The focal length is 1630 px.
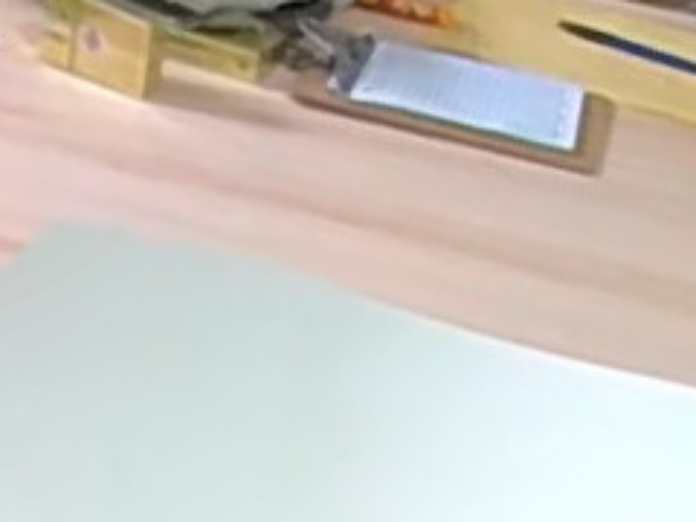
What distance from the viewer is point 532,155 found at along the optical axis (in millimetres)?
1115

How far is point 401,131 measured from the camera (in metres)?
1.11

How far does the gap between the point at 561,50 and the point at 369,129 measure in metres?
0.25

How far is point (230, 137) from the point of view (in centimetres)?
109.1

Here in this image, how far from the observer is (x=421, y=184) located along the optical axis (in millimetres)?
1062

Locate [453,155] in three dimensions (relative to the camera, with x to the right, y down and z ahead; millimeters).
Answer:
(69, -70, 1100)

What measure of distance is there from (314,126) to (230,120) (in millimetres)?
57

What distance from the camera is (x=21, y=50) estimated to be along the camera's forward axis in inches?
44.37

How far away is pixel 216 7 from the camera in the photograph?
3.805 ft

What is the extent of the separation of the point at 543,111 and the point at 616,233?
144 millimetres

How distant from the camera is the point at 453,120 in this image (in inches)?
44.62

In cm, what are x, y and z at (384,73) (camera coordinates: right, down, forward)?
(2.4, -13.0, 115.4)

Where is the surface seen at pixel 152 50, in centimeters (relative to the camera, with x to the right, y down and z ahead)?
(-13.1, -14.0, 108.9)

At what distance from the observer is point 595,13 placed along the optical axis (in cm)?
133.3

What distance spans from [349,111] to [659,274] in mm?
246

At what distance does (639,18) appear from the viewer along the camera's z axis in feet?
4.44
